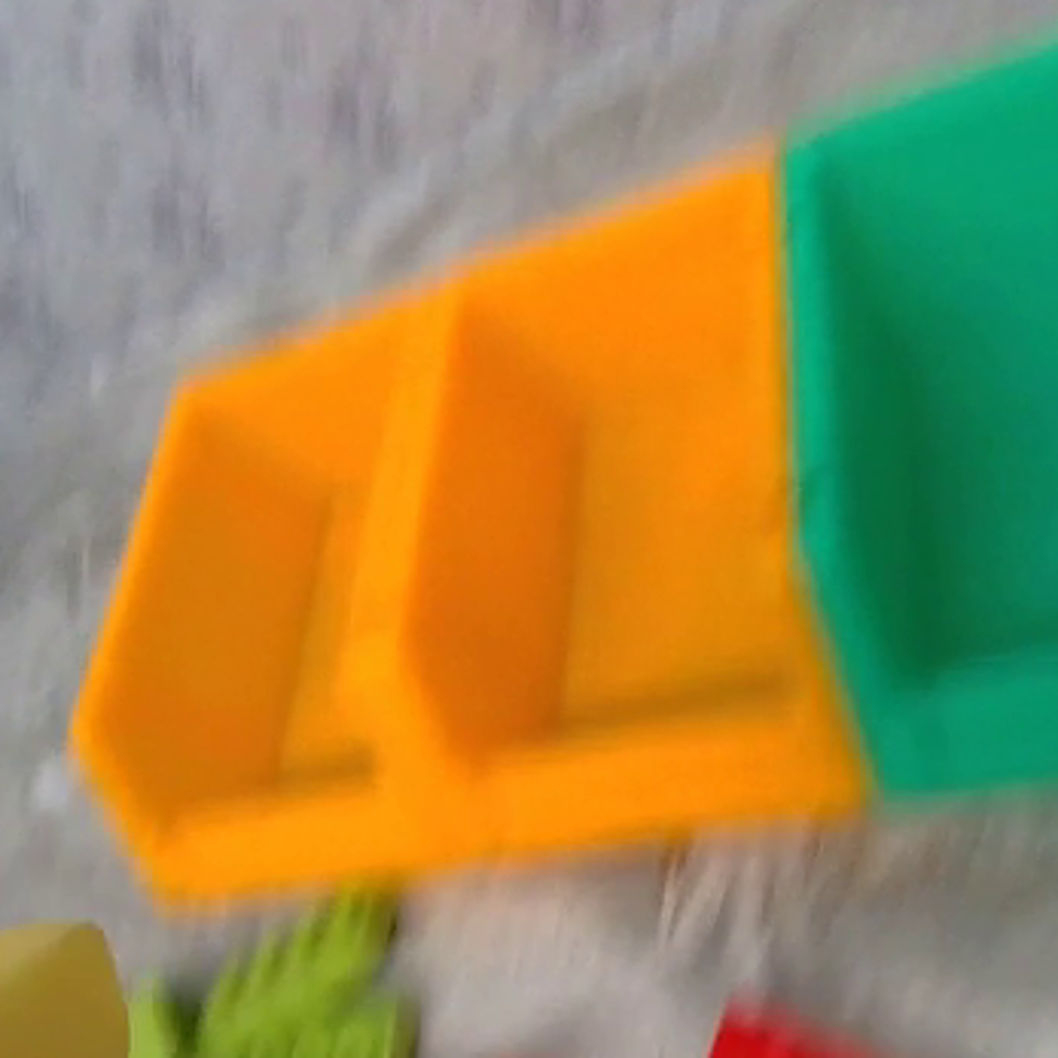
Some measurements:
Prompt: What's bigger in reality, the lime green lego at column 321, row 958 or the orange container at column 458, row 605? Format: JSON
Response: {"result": "orange container"}

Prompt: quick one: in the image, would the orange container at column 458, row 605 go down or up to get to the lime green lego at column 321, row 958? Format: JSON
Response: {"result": "down"}

